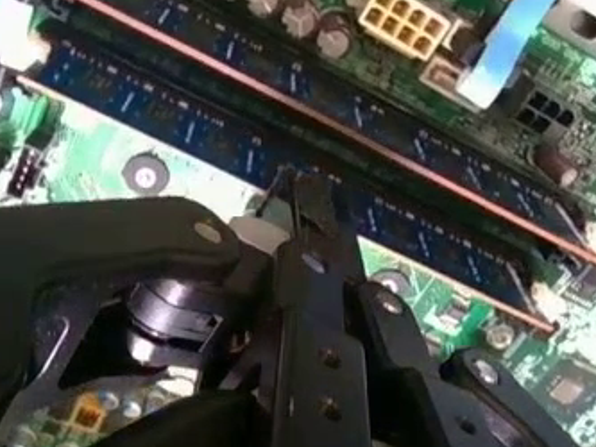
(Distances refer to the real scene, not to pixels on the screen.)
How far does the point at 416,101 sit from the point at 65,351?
0.112 m

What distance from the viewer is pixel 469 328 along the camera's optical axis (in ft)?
0.695

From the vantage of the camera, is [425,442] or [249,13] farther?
[249,13]

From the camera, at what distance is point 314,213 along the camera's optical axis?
139mm

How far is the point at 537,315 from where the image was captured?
0.179 metres

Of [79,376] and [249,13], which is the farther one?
[249,13]

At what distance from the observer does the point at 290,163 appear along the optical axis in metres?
0.170

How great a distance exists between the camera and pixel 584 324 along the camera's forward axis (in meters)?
0.212

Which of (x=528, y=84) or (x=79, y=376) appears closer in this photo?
(x=79, y=376)

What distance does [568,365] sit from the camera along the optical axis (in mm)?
220

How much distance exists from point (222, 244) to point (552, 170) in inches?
3.99

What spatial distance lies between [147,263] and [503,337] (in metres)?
0.145

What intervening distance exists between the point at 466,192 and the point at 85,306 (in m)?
0.094

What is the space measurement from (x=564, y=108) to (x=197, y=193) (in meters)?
0.094

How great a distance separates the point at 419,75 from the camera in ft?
0.560

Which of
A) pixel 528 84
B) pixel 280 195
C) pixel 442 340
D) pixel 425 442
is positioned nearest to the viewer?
pixel 425 442

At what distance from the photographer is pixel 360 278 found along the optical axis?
0.126 metres

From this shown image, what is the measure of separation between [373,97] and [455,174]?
28 millimetres

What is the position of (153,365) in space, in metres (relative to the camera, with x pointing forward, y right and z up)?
(0.105, -0.022, -0.021)

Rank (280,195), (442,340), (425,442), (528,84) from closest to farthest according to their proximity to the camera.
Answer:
1. (425,442)
2. (280,195)
3. (528,84)
4. (442,340)

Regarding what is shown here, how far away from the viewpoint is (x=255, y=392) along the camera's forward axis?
92 millimetres

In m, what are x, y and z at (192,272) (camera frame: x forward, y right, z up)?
(0.104, -0.016, -0.007)

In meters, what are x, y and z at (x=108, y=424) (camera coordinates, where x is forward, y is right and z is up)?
(0.222, -0.060, -0.064)
